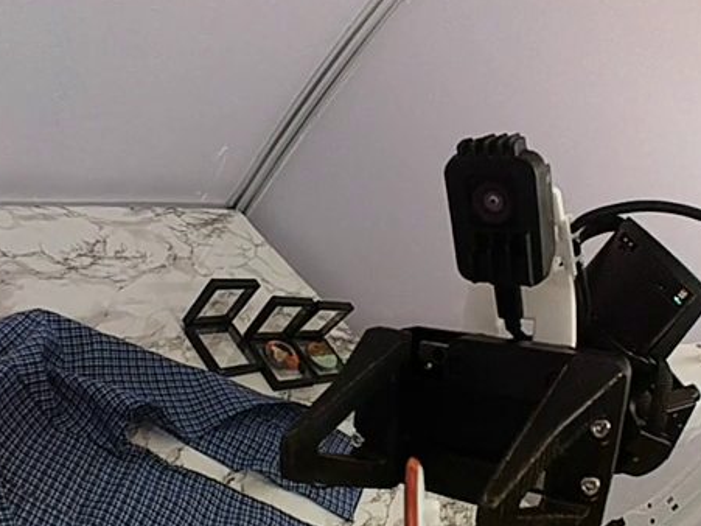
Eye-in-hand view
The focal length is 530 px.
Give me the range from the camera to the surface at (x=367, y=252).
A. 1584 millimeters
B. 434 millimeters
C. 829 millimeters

C

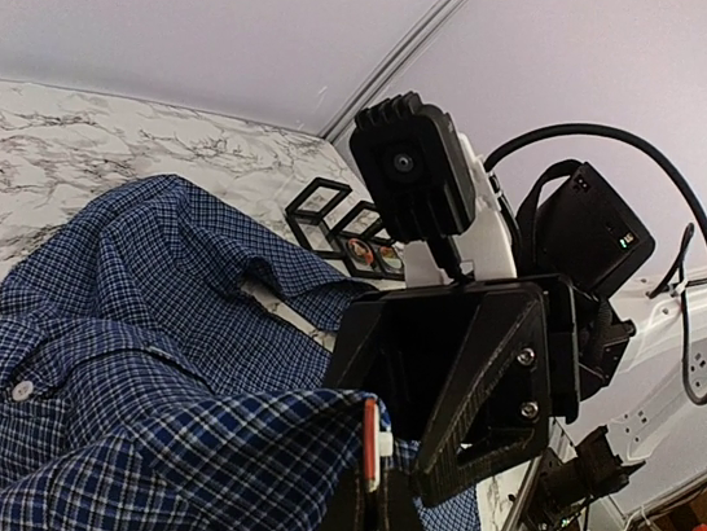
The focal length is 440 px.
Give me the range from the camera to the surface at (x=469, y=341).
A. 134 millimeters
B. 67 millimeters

A

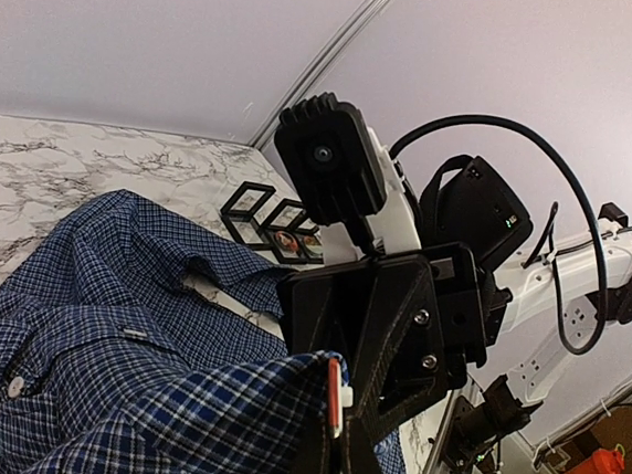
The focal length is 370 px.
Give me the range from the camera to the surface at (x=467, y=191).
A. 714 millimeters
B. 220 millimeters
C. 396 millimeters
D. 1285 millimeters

B

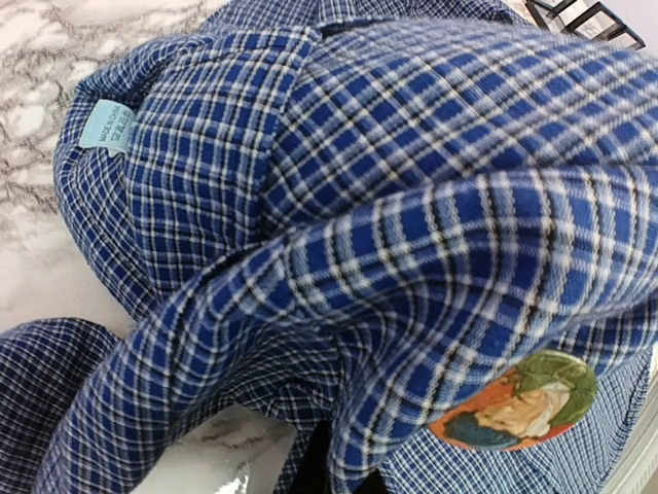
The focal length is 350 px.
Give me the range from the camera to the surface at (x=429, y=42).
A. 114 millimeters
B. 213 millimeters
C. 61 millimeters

C

